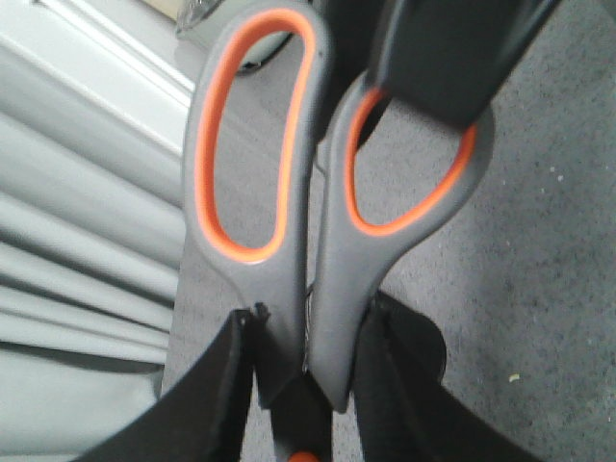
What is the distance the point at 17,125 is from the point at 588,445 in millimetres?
709

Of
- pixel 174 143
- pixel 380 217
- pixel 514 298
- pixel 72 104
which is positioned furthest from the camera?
pixel 174 143

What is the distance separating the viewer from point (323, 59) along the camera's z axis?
0.12 m

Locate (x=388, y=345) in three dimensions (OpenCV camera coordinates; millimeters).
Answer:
(16, 27, 95)

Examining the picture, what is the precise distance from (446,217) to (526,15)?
0.05 metres

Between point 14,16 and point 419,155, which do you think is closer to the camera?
point 419,155

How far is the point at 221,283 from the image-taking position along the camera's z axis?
2.110ft

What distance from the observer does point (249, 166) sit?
0.74m

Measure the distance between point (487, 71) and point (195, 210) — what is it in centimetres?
7.3

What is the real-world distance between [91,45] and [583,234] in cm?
75.2

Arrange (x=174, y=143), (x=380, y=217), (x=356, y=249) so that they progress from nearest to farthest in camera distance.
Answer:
(x=356, y=249), (x=380, y=217), (x=174, y=143)

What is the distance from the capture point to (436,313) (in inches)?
15.87

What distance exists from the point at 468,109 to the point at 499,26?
0.02 meters

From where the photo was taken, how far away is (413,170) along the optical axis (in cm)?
50.1

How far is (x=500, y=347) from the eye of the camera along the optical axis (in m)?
0.35

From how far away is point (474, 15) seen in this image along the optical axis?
84 millimetres

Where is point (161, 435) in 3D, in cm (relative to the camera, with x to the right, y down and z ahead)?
(-2.0, 3.0, 6.5)

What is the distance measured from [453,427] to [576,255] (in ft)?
1.08

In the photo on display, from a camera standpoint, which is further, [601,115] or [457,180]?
[601,115]

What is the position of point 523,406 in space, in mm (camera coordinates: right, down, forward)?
(146, 132, 326)

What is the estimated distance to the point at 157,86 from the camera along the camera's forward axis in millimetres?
857

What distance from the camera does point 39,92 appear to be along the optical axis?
0.69 meters

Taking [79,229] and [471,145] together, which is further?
[79,229]
